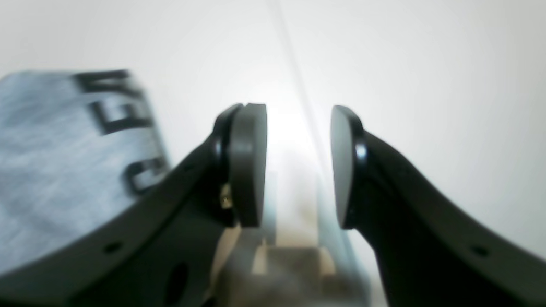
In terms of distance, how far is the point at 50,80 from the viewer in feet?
0.629

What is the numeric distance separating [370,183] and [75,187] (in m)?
0.185

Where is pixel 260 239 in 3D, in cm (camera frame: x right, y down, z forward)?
(-0.8, 5.8, 19.4)

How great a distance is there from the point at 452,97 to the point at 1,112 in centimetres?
30.0

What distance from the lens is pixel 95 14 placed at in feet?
0.694

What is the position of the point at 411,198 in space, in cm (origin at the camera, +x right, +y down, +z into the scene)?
(3.3, 1.1, 6.7)

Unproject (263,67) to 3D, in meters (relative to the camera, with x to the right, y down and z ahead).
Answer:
(-0.006, -0.062, 0.204)

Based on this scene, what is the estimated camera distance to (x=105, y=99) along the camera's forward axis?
0.625 ft

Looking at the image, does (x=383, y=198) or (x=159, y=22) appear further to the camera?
(x=159, y=22)

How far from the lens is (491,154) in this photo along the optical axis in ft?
0.631

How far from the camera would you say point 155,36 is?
209 mm

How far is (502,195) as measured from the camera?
0.190 metres

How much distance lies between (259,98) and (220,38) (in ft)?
0.172

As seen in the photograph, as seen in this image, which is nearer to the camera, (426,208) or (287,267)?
(426,208)

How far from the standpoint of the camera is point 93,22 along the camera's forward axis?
0.211 meters

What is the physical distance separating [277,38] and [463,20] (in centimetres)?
14.1

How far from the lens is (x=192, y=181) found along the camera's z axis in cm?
8.0

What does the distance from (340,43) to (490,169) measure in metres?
0.141

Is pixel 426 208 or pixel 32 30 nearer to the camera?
pixel 426 208

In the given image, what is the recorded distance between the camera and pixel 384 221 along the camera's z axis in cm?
7.7

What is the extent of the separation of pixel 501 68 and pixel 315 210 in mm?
174
